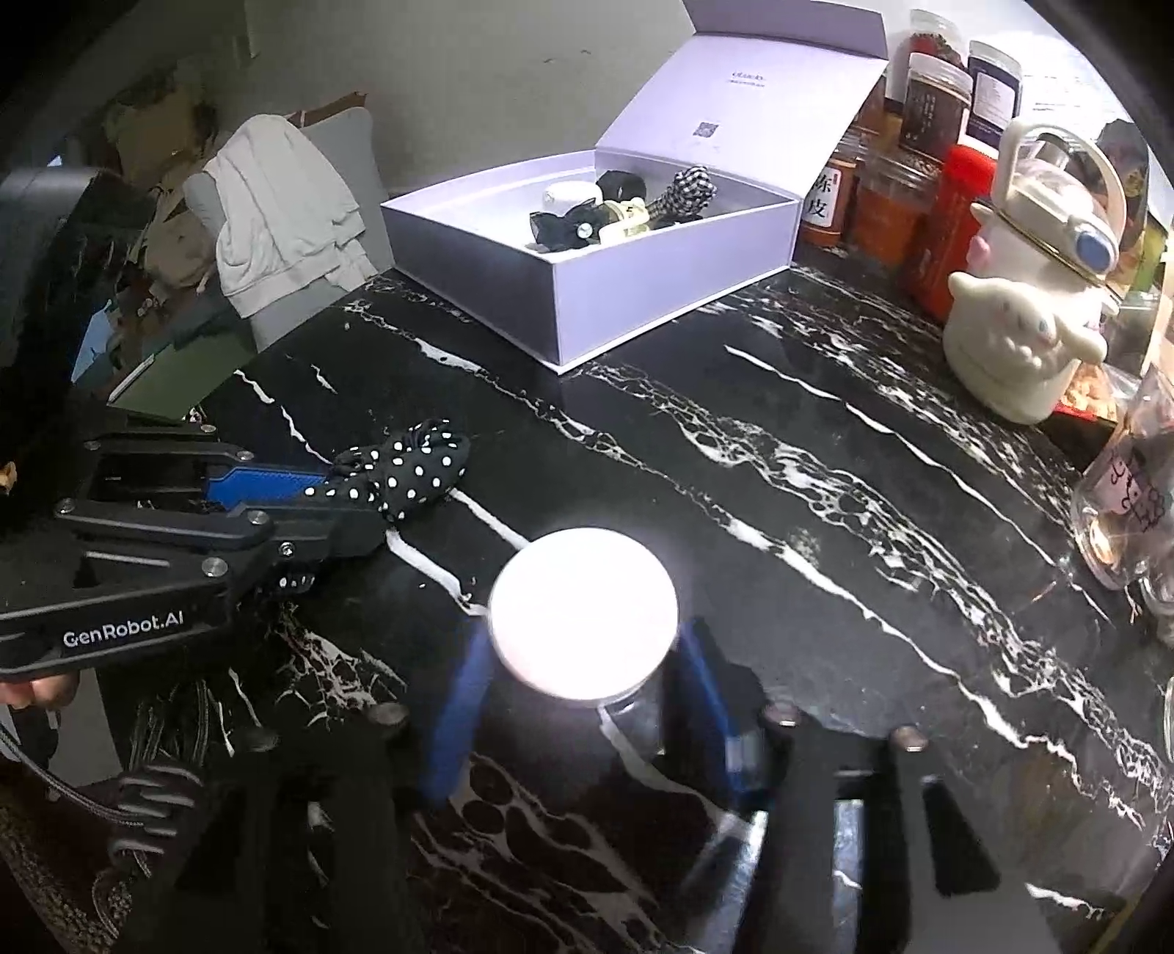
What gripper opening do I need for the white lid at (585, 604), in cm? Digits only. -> 5.0
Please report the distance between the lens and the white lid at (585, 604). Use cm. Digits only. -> 11.8
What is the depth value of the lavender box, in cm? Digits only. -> 19.1
